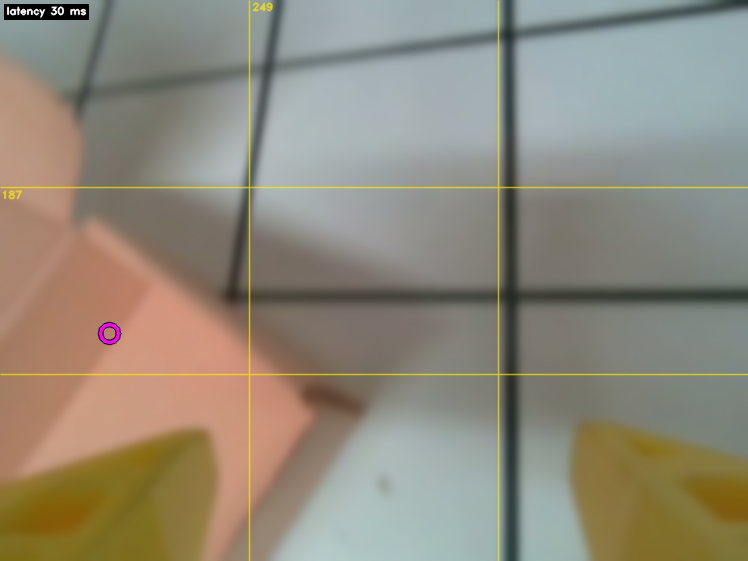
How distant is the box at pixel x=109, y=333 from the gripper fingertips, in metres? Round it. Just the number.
0.15
